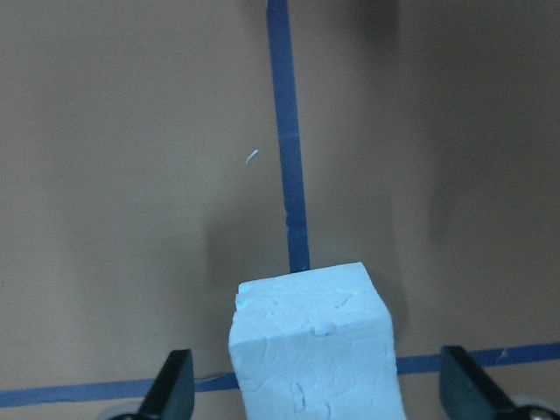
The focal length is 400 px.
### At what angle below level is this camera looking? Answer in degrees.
79°

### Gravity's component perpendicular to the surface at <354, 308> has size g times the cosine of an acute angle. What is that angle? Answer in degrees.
82°

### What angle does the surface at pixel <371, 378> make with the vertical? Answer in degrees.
88°

